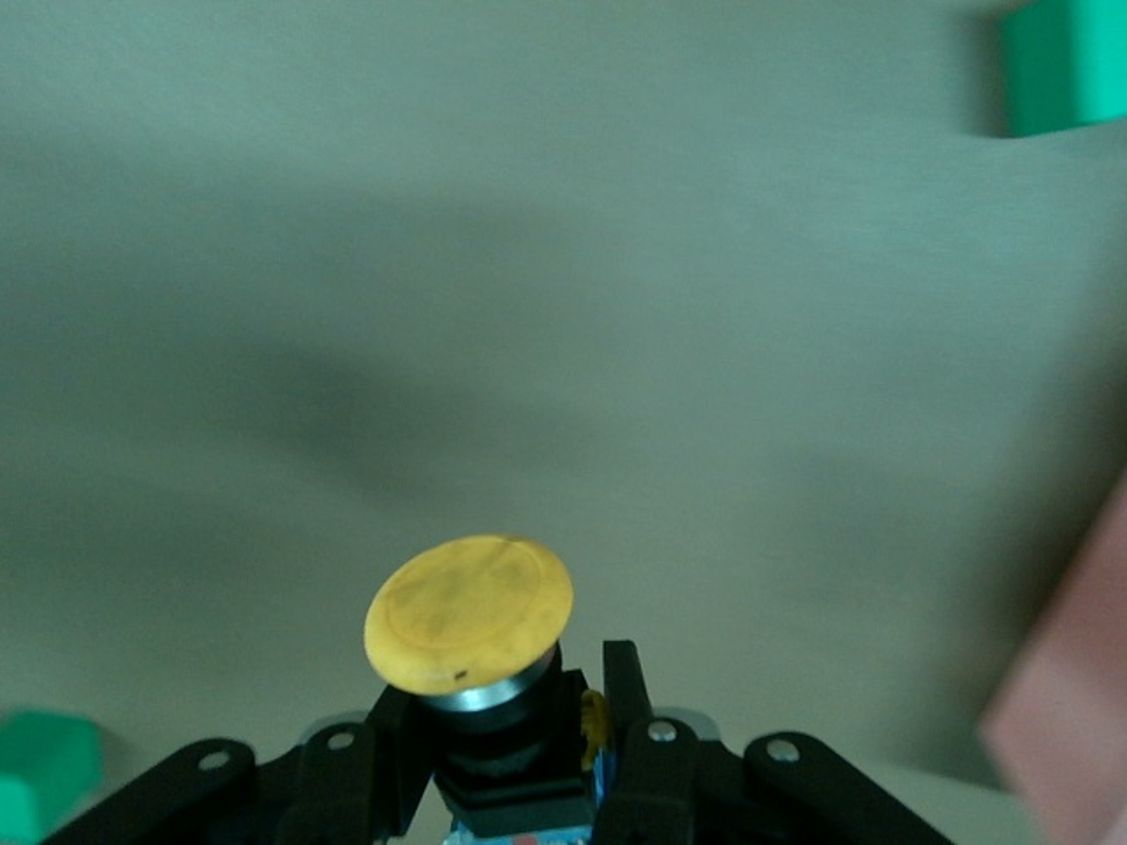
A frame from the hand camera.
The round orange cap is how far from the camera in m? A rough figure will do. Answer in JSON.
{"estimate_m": 0.13}
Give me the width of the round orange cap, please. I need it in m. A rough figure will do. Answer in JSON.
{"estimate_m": 0.04}
